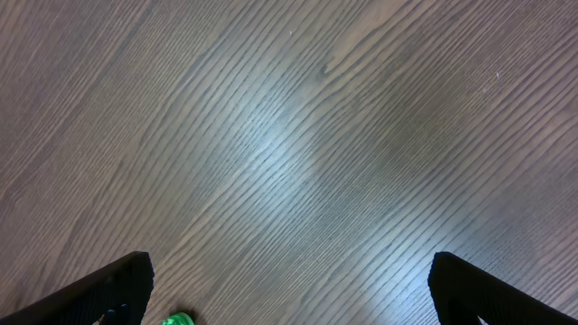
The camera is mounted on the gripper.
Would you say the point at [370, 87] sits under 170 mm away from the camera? No.
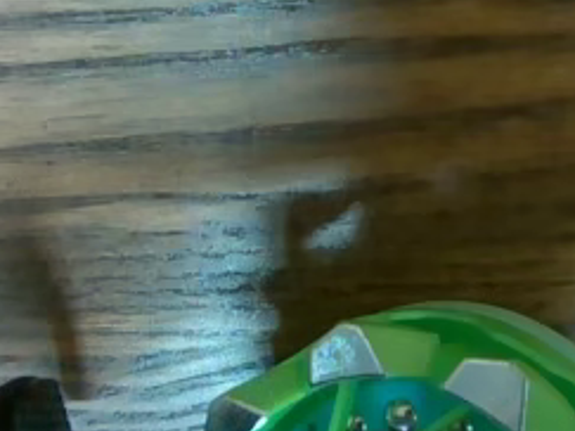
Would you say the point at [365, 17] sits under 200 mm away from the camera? Yes.
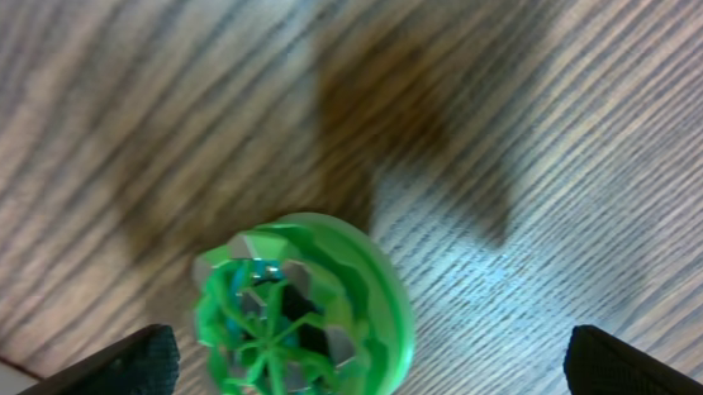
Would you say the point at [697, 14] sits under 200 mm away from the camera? Yes.
